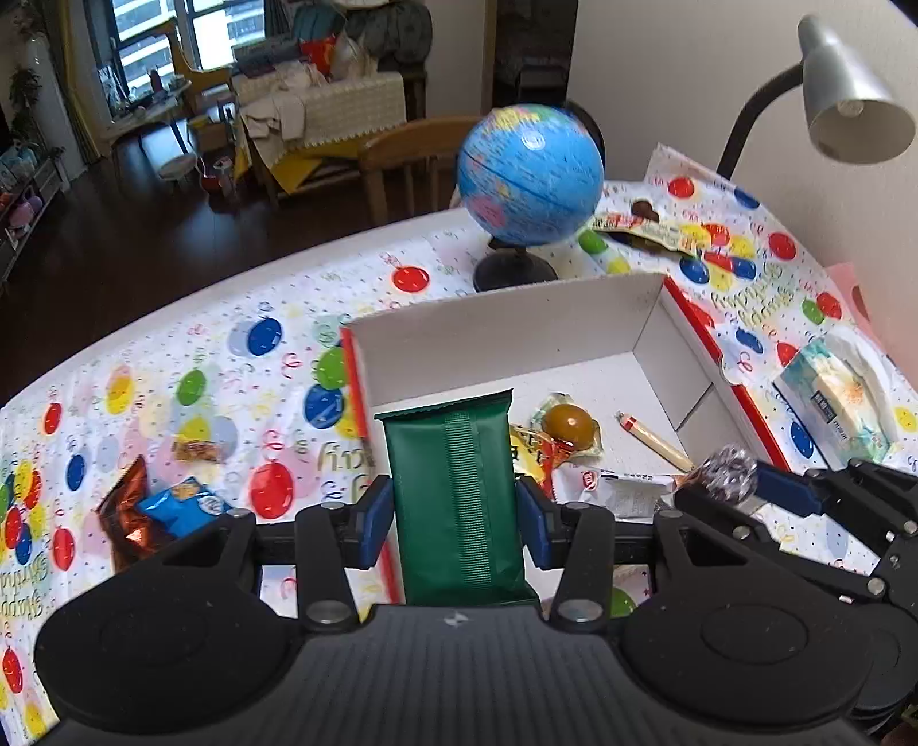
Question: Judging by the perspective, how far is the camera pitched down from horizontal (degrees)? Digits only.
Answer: 54

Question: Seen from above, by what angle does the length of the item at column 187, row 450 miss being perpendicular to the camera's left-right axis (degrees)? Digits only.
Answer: 86

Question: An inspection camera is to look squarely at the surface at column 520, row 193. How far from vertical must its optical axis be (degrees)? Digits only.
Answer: 76

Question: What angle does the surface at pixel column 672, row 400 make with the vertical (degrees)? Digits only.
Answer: 1

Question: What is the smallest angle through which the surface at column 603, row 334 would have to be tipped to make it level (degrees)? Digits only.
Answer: 87

